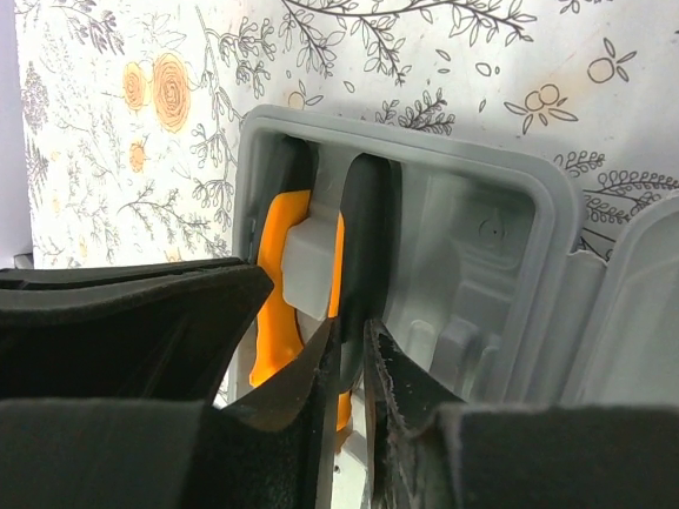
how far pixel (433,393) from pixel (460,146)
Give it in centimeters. 6.8 cm
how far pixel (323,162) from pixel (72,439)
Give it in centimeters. 14.7 cm
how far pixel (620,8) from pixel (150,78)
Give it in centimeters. 22.6 cm
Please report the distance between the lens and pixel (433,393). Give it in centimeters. 8.4 cm
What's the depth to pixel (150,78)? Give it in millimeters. 253 mm
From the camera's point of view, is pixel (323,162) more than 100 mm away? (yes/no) Yes
